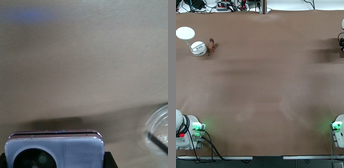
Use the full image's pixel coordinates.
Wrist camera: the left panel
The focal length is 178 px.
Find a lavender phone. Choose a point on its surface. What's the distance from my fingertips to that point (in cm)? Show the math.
Where the fingertips would meet: at (56, 157), depth: about 16.4 cm
Lavender phone: at (54, 163), depth: about 13.1 cm
Forward = object depth - fingertip depth = 13.1 - 16.4 = -3.3 cm
Right of the fingertips: about 0.1 cm
Down from the fingertips: about -0.8 cm
Straight-line distance = sqrt(forward^2 + right^2 + down^2) = sqrt((-3.3)^2 + 0.1^2 + (-0.8)^2) = 3.4 cm
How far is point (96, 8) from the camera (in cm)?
12.1
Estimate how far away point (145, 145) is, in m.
0.185
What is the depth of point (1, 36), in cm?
12.1
